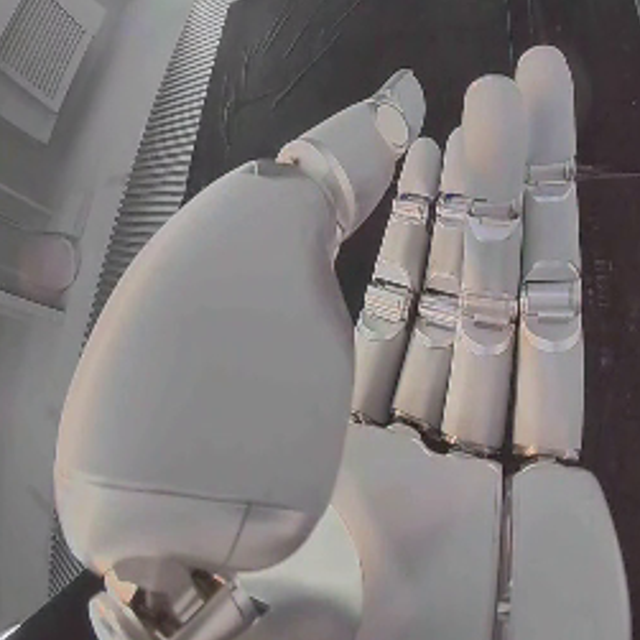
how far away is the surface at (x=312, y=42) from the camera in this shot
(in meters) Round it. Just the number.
1.0

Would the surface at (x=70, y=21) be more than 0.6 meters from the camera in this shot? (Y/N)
Y.

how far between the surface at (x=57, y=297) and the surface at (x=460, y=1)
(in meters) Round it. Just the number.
2.1

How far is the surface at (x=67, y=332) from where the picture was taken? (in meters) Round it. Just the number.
1.5

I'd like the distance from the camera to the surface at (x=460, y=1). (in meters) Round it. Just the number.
0.8

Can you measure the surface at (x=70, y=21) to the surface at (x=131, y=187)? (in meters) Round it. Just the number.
1.1

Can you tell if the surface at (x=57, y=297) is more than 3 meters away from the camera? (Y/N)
N.

